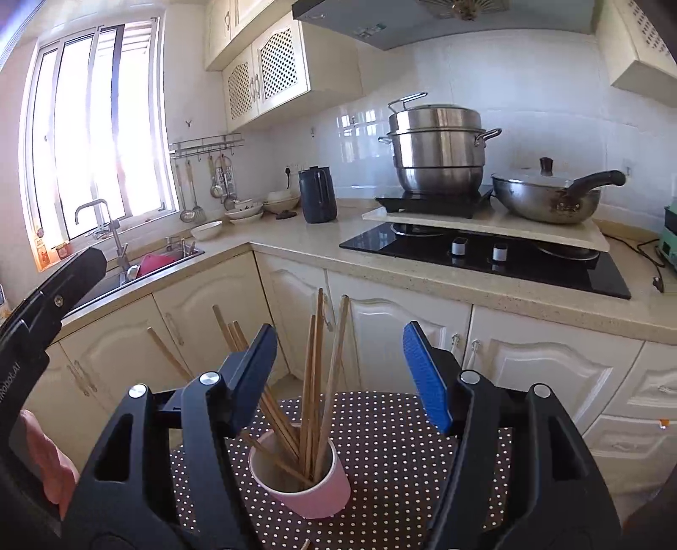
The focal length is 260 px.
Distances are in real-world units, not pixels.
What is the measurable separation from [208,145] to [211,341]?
1069 millimetres

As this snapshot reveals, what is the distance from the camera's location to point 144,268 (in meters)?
0.84

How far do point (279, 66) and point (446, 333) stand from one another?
1.17 m

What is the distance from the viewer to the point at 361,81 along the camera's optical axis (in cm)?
100.7

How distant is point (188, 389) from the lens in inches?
2.61

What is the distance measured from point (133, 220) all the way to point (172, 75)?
2.829ft

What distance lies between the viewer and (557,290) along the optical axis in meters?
0.37

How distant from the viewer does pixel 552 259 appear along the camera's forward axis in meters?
0.47

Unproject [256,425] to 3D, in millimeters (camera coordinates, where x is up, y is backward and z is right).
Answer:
(-249, -320, -127)

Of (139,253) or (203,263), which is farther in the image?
(139,253)

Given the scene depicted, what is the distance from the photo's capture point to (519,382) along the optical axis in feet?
1.40

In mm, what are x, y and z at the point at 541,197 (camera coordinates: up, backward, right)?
(133, -419, 424)

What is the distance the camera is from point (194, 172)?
1.23 metres

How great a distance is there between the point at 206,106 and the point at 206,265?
101.8 centimetres

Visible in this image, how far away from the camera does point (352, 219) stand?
3.401 ft

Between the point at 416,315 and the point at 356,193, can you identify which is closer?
the point at 416,315

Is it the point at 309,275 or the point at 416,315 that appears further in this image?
the point at 309,275
